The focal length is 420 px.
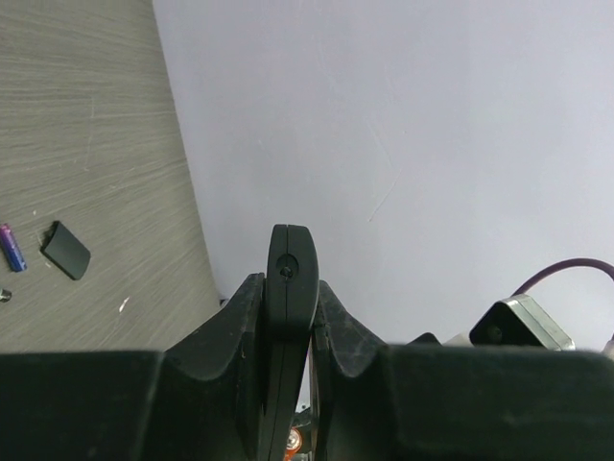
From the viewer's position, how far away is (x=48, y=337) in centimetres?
37.9

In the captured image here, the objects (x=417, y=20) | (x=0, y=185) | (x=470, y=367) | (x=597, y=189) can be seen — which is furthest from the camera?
(x=597, y=189)

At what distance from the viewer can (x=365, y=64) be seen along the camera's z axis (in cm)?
69.1

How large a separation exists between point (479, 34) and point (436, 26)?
0.069 m

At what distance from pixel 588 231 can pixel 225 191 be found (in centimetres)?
65.3

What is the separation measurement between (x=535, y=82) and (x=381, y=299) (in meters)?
0.456

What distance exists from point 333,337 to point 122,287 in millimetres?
480

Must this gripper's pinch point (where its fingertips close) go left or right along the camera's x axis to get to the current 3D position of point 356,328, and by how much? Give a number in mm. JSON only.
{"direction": "right", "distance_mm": 19}

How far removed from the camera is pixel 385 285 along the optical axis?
803 mm

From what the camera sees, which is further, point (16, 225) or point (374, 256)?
point (374, 256)

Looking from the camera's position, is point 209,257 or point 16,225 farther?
point 209,257

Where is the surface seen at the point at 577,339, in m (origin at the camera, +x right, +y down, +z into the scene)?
(0.517, 0.209, 0.805)

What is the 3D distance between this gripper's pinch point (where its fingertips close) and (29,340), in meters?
0.328

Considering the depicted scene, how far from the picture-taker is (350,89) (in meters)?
0.705

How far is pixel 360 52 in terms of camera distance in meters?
0.686

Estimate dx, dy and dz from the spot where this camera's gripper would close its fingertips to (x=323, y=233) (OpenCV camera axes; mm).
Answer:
(39, -12, 633)

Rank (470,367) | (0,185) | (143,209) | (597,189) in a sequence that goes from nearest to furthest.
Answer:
(470,367), (0,185), (143,209), (597,189)

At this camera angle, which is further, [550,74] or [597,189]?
[597,189]

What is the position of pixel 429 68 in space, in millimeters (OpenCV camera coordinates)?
(200, -265, 686)

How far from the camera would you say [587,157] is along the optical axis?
2.317 feet

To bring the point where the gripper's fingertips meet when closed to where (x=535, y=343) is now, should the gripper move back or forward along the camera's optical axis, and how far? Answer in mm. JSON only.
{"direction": "forward", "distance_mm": 83}

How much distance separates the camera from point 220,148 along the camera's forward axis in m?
0.748

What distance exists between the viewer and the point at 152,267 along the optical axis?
57.6 centimetres

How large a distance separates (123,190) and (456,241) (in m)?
0.569

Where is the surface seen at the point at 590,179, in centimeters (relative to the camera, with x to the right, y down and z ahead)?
(48.1, -8.7, 71.6)

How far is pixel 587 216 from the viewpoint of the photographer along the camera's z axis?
73.4cm

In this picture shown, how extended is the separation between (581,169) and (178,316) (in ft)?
2.330
